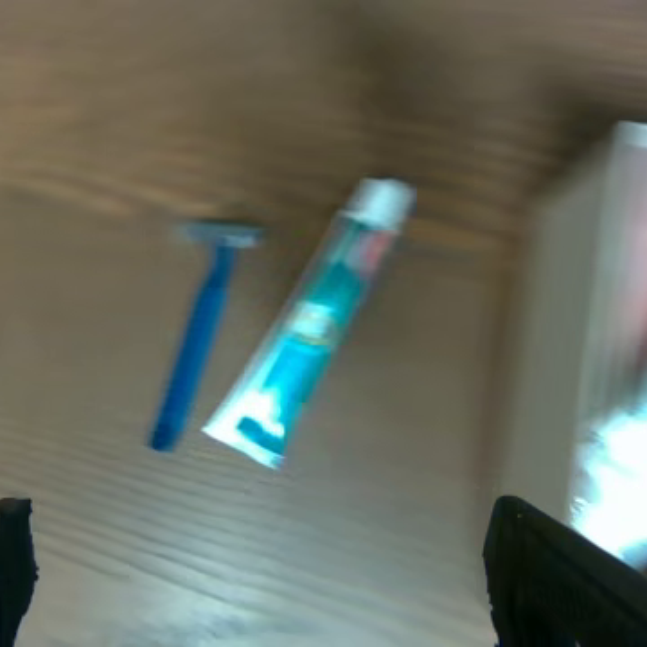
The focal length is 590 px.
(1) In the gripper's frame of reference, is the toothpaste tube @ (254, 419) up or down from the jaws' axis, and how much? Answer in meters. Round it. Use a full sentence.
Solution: The TCP, moving up or down in the gripper's own frame to center on the toothpaste tube @ (254, 419), needs to go 0.09 meters down.
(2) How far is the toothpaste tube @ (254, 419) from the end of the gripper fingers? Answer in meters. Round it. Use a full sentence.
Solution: From the end effector fingertips to the toothpaste tube @ (254, 419) it is 0.18 meters.
